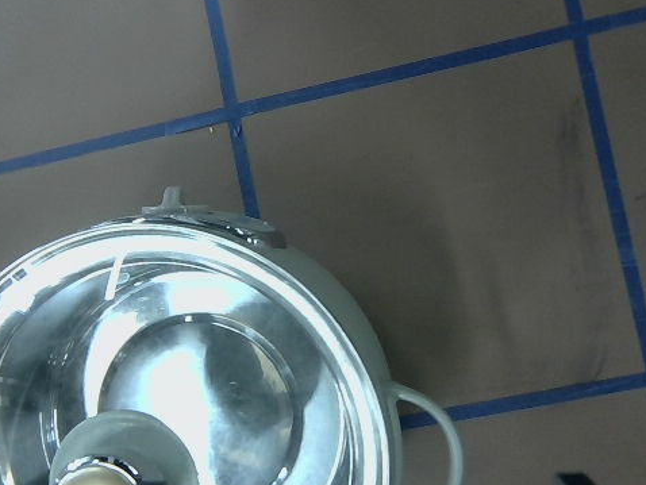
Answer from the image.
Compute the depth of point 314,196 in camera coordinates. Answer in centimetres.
43.7cm
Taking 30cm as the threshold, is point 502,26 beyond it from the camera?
yes
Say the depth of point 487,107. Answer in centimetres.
42.8cm
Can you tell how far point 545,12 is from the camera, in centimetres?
42.6cm
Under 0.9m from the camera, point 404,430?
yes
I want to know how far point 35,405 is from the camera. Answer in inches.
14.6in
